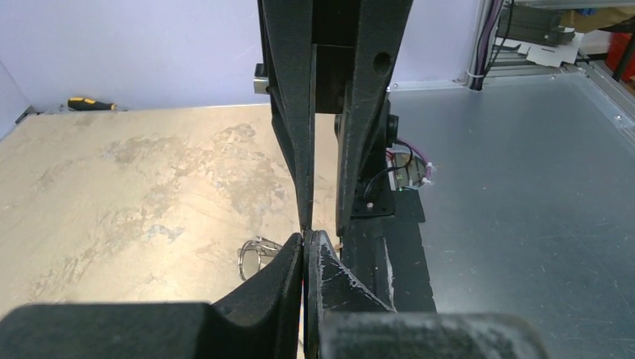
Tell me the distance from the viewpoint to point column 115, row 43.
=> The picture puts point column 115, row 43 at a depth of 77.6 cm.
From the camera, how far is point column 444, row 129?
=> Point column 444, row 129 sits 67.3 cm from the camera.
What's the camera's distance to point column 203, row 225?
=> Seen from the camera, point column 203, row 225 lies at a depth of 55.8 cm.
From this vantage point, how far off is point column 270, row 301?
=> The camera sees point column 270, row 301 at a depth of 7.9 cm.
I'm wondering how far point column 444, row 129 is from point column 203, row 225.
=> The distance of point column 203, row 225 from point column 444, row 129 is about 45.8 cm.
